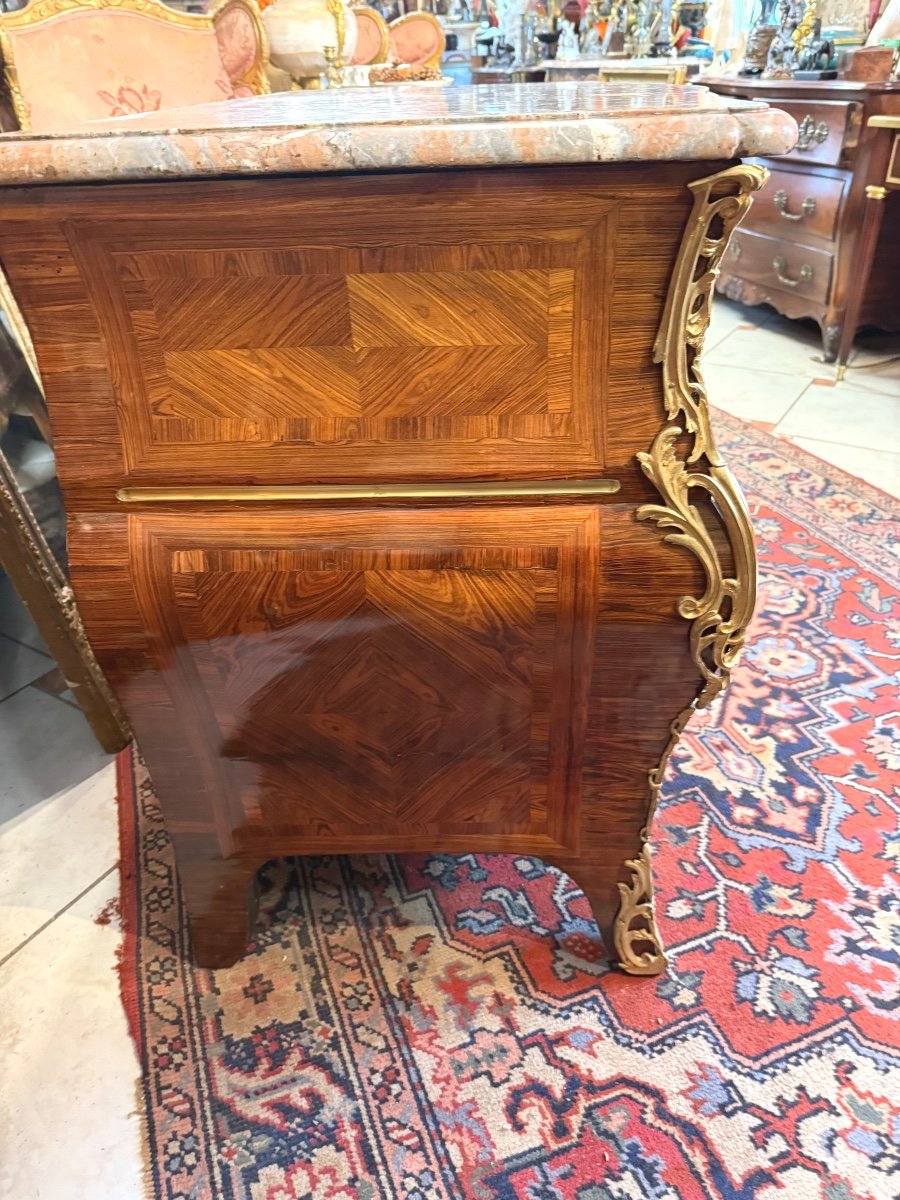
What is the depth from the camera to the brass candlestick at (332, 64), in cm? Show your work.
Edges: (333, 46), (334, 88)
Actual span across the view ≈ 8.9 cm
Span in pixels = sqrt((334 - 333)^2 + (88 - 46)^2) = 42 px
Focal length ≈ 800 px
Depth = focal length * actual span / span in pixels = 800 * 8.9 / 42 = 169.5 cm
